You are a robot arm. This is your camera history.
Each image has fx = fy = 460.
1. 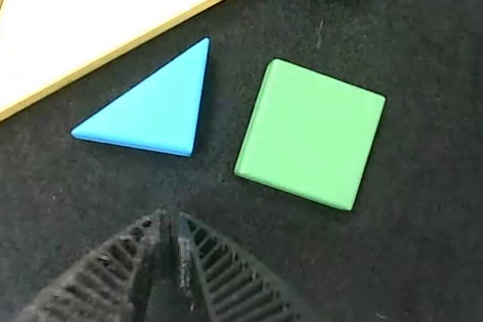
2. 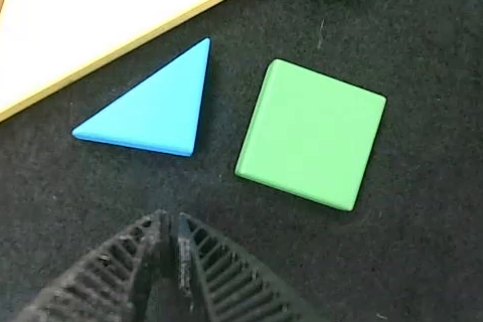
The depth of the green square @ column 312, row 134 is 13.0 cm.
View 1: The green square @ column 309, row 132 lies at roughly 13.0 cm from the camera.
